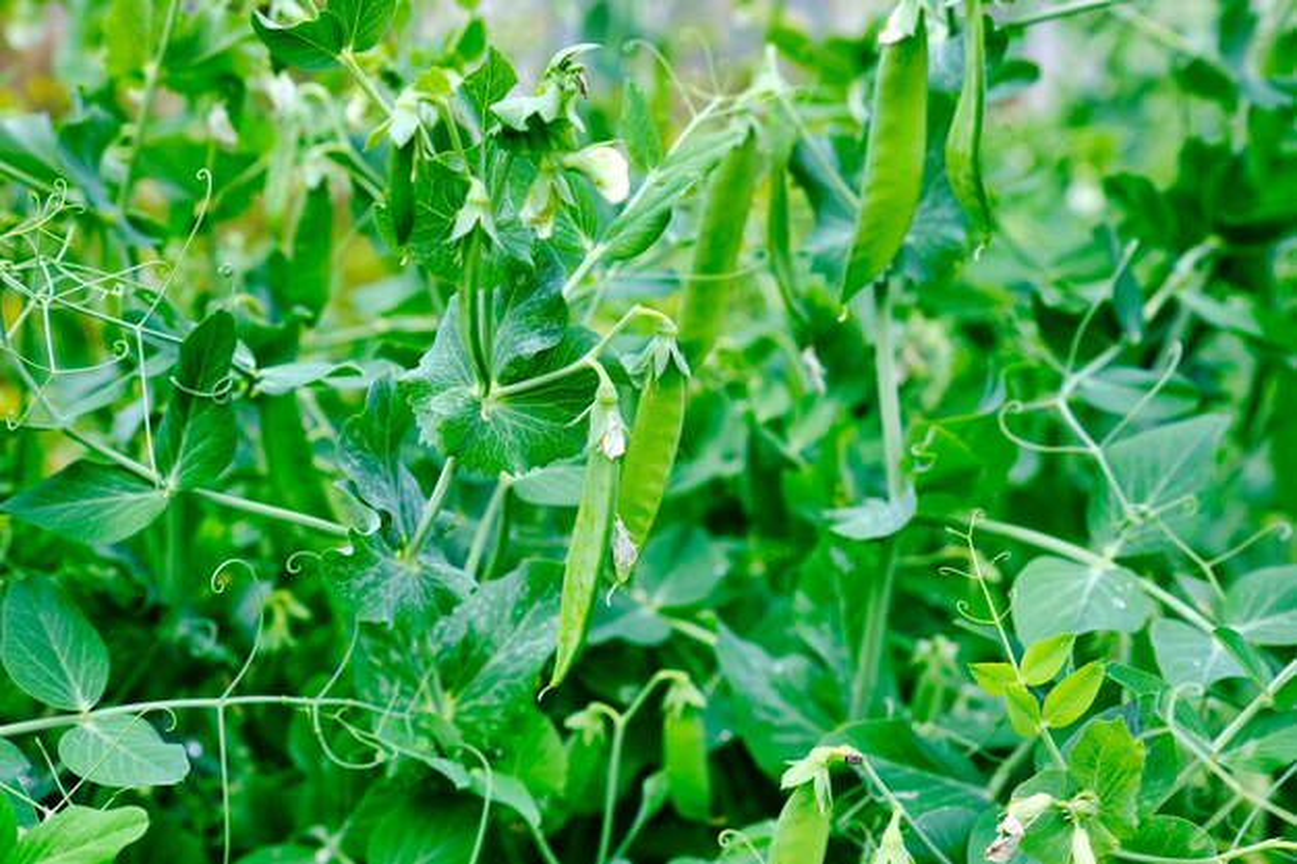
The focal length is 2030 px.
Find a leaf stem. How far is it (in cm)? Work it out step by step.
Position in the image: (431, 510)
Edge pixels: (409, 560), (452, 456)
Size in pixels = √((452 − 409)² + (560 − 456)²) = 113 px
True size ≈ 2.8 cm
Depth = focal length × true size ÷ size in pixels = 2030 × 2.8 ÷ 113 = 50.3 cm
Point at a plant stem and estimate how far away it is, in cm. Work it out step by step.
Position in the image: (272, 512)
Edge pixels: (191, 490), (344, 531)
Size in pixels = √((344 − 191)² + (531 − 490)²) = 158 px
True size ≈ 4.0 cm
Depth = focal length × true size ÷ size in pixels = 2030 × 4.0 ÷ 158 = 51.4 cm
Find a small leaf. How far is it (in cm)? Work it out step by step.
Position in the image: (123, 753)
Edge pixels: (59, 742), (187, 765)
Size in pixels = √((187 − 59)² + (765 − 742)²) = 130 px
True size ≈ 3.2 cm
Depth = focal length × true size ÷ size in pixels = 2030 × 3.2 ÷ 130 = 50.0 cm
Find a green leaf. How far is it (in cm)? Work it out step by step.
Position in the image: (199, 407)
Edge pixels: (187, 487), (216, 311)
Size in pixels = √((216 − 187)² + (487 − 311)²) = 178 px
True size ≈ 4.7 cm
Depth = focal length × true size ÷ size in pixels = 2030 × 4.7 ÷ 178 = 53.6 cm
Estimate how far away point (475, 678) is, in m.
0.560
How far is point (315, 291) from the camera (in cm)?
64.2
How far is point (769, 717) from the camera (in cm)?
59.0
